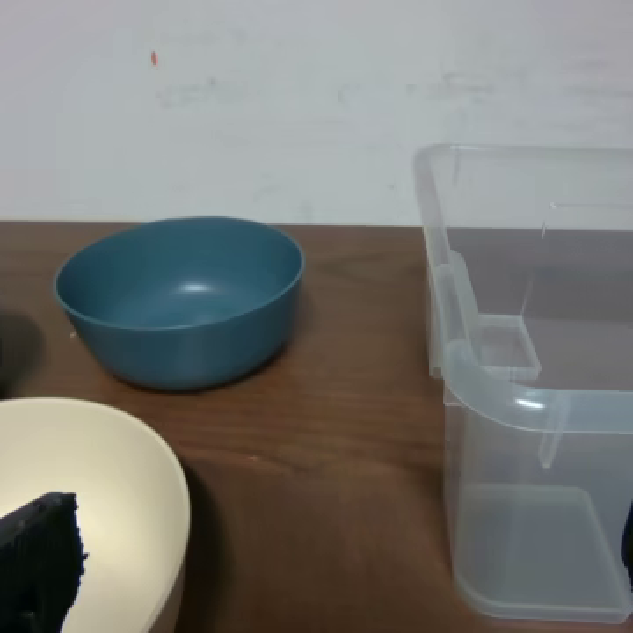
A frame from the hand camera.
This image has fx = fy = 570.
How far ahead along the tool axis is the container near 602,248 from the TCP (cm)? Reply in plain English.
Along where the gripper points, the separation between its tips and the container near 602,248 is 31.8cm.
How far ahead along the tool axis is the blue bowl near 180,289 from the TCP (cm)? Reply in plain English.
Along where the gripper points, the separation between its tips and the blue bowl near 180,289 is 36.0cm.
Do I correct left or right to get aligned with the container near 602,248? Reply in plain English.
Relative to the end effector, the container near 602,248 falls on the right.
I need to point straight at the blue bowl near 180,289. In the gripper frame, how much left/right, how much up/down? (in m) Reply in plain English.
The alignment correction needed for the blue bowl near 180,289 in the gripper's frame is 0.133m left and 0.113m down.
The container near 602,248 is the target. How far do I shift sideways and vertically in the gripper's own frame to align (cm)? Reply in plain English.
In the tool frame, pointing the fingers straight at the container near 602,248 calls for a shift of 18.7cm right and 6.3cm down.
